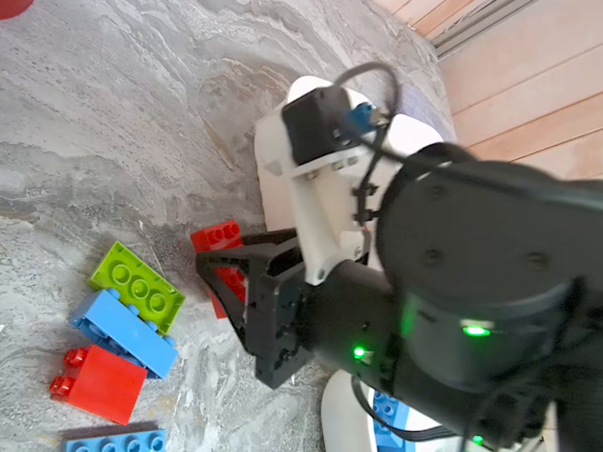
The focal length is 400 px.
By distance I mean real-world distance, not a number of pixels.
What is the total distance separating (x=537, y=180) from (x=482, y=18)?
81.3 centimetres

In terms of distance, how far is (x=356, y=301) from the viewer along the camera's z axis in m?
0.215

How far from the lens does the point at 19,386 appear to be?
0.205 m

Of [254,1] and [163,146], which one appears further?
[254,1]

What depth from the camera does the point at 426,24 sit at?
2.772 feet

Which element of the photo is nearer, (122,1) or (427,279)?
(427,279)

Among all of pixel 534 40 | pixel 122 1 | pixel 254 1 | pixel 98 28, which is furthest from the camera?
pixel 534 40

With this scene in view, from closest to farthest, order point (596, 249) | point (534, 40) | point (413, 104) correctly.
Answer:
point (596, 249), point (413, 104), point (534, 40)

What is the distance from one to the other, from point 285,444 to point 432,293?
0.866ft

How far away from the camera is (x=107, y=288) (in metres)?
0.246

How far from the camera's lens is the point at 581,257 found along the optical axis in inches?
5.03

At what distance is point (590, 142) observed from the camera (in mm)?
758

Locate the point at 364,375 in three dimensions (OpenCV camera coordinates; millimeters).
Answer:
(32, 74, 212)

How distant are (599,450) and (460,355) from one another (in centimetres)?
6.3

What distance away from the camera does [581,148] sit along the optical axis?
2.511 feet

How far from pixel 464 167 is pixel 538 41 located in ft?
2.587

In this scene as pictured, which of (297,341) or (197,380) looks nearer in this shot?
(297,341)

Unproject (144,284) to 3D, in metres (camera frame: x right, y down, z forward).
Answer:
(-0.112, 0.039, 0.268)

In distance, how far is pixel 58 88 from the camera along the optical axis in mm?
267

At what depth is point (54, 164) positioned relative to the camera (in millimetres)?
252

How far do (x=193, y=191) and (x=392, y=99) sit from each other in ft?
1.299

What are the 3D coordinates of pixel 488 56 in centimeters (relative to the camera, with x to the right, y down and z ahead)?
(35.1, -30.2, 84.9)

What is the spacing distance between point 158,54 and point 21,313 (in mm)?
228
